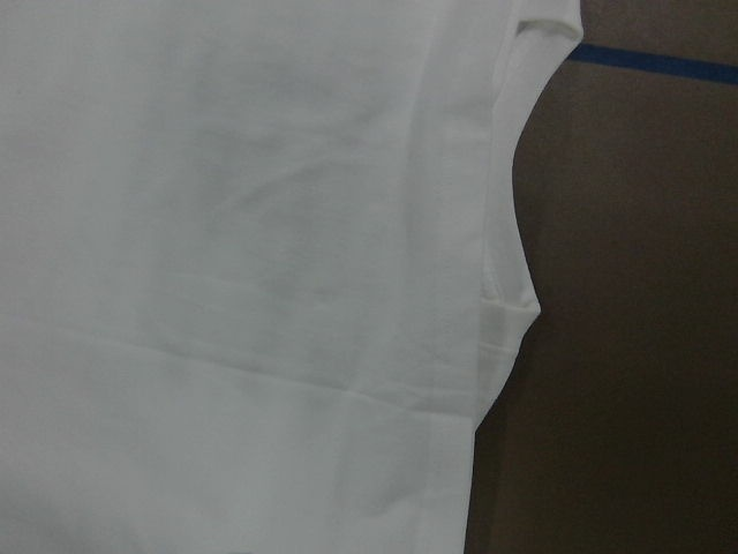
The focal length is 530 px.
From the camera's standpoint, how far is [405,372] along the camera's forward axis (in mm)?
260

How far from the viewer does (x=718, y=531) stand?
0.247m

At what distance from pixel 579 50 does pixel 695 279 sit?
13.2 cm

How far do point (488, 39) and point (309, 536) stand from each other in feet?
0.870

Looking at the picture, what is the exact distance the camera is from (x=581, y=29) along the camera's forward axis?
278 millimetres

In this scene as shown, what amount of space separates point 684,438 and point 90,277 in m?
0.307

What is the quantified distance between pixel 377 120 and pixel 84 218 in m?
0.163

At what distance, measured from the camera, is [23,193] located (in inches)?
11.29

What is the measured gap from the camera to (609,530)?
25.0 centimetres

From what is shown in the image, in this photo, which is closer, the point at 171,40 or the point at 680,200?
the point at 680,200

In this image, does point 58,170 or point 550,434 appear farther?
point 58,170

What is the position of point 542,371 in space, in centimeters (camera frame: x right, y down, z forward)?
(8.4, 4.7, 26.1)

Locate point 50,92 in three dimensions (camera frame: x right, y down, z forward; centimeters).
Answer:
(-17.7, -10.1, 29.4)

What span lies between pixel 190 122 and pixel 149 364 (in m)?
0.129

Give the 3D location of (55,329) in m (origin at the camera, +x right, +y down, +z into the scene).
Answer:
(-0.164, 0.028, 0.277)

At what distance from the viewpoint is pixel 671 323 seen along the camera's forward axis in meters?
0.260

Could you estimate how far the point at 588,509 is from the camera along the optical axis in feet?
0.826

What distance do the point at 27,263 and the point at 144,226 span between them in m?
0.067

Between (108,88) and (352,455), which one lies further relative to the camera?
(108,88)

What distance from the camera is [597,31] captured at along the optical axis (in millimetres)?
280

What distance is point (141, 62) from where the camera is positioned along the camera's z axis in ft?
0.957
